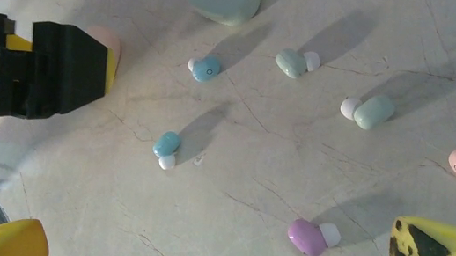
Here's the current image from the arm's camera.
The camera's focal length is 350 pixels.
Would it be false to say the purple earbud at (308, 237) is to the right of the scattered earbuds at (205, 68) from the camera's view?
no
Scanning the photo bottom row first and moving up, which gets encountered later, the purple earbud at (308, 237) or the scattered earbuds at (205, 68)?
the scattered earbuds
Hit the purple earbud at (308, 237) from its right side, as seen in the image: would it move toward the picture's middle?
yes
